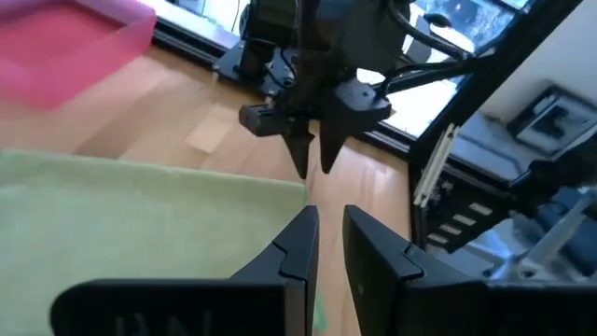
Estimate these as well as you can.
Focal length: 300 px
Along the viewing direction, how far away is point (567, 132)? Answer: 2696mm
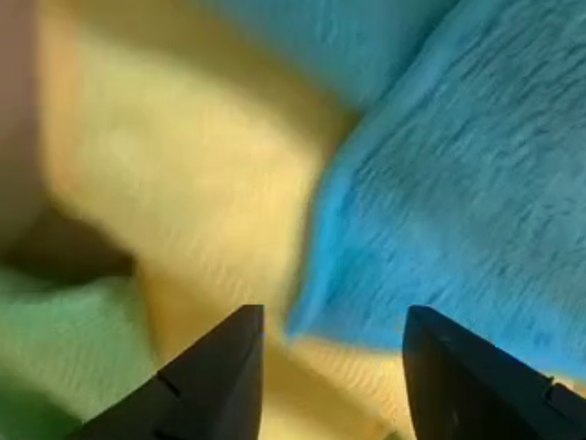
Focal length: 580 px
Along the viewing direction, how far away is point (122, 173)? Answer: 110mm
